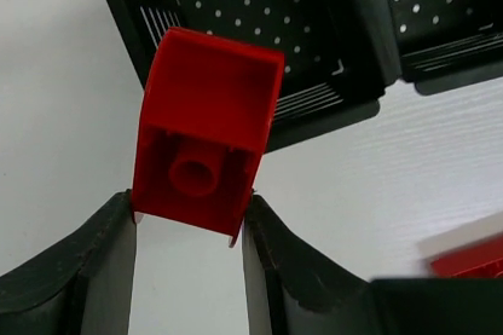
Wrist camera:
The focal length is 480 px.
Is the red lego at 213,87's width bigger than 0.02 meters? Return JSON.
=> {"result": true}
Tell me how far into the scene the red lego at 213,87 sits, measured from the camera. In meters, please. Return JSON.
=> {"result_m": 0.124}
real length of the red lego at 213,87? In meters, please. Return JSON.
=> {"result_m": 0.055}
